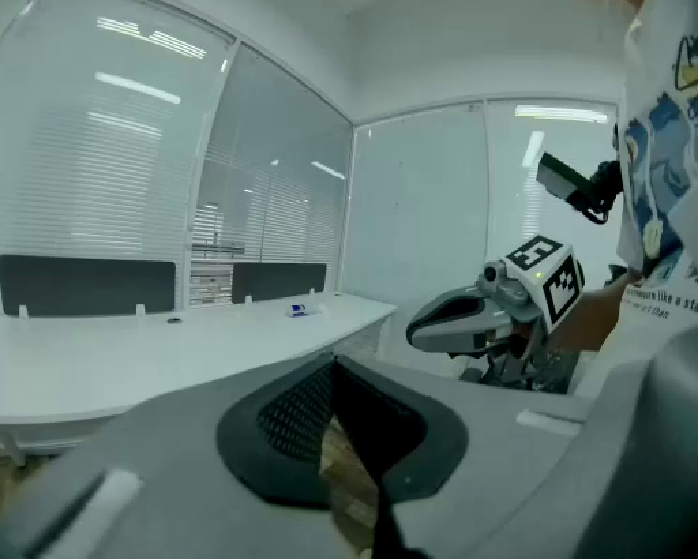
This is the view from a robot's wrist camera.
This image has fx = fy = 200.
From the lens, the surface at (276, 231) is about 1.25 m away.
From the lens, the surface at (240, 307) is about 1.05 m away.
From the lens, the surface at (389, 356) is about 1.66 m away.
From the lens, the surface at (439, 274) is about 1.44 m away.
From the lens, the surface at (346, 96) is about 1.55 m away.
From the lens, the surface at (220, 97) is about 0.73 m away.
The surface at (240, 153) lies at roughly 0.93 m from the camera.
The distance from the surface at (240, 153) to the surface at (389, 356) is 1.79 m.
